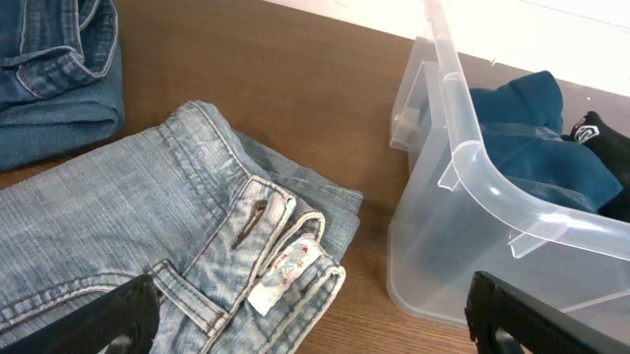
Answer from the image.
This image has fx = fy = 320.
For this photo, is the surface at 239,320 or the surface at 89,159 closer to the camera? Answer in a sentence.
Between the surface at 239,320 and the surface at 89,159, the lens is nearest to the surface at 239,320.

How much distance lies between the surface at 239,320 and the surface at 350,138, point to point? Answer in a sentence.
The vector from the surface at 239,320 to the surface at 350,138 has a length of 22.1 cm.

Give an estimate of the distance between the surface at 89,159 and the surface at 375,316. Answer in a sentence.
The actual distance between the surface at 89,159 and the surface at 375,316 is close to 21.1 cm.

